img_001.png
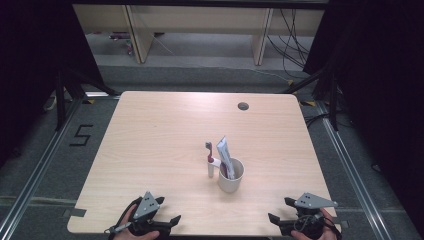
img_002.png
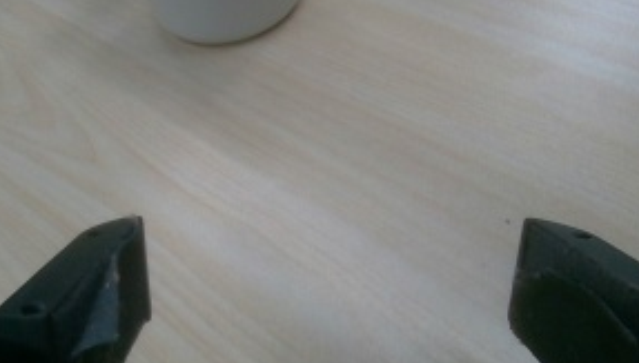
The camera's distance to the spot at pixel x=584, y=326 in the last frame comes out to 3.1 inches.
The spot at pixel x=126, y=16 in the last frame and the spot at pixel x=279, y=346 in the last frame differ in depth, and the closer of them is the spot at pixel x=279, y=346 in the last frame.
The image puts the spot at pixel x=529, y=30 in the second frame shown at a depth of 7.8 inches.
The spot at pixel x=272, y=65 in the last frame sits 7.8 inches from the camera.
